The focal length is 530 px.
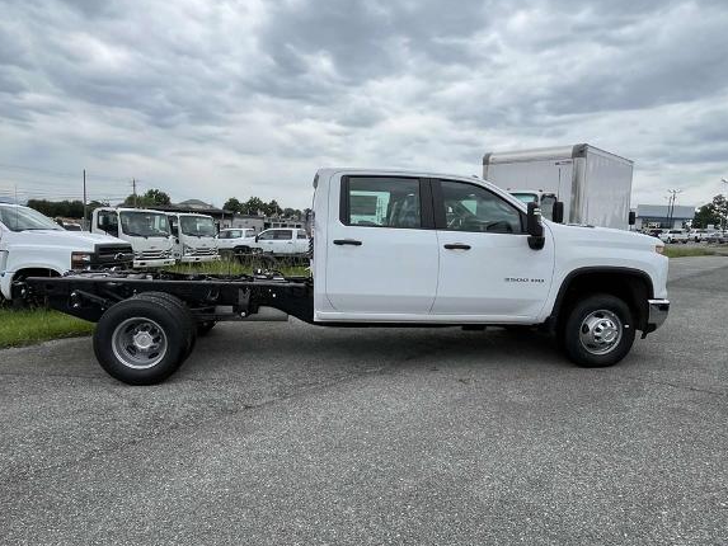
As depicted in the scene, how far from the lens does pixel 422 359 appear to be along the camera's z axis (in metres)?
5.77

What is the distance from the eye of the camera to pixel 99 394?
14.5 ft

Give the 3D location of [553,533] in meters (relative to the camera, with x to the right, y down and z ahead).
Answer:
(0.93, 1.29, 2.62)

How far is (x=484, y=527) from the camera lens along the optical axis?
2.66 meters

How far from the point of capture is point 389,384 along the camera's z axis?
4.89m

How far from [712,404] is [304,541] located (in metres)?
3.86

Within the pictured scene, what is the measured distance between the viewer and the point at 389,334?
7082 mm

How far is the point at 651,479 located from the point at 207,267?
8456mm

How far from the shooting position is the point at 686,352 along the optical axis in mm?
6536

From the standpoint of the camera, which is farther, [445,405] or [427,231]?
[427,231]

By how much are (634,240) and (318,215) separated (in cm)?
328

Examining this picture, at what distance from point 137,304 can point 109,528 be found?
2461mm

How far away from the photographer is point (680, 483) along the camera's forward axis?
3.16 meters

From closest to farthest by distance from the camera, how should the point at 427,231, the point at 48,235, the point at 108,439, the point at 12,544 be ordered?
1. the point at 12,544
2. the point at 108,439
3. the point at 427,231
4. the point at 48,235

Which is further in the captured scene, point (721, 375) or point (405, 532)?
point (721, 375)

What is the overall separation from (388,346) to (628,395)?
2.66m

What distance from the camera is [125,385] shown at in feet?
15.4

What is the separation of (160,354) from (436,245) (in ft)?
8.98

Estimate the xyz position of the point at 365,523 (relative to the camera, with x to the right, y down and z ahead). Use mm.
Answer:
(6, 1266, 2662)

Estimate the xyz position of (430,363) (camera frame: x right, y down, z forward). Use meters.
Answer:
(0.70, 0.96, 5.61)

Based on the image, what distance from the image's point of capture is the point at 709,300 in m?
11.7

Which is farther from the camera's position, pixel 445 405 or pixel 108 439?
pixel 445 405

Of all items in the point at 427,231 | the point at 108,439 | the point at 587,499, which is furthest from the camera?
the point at 427,231
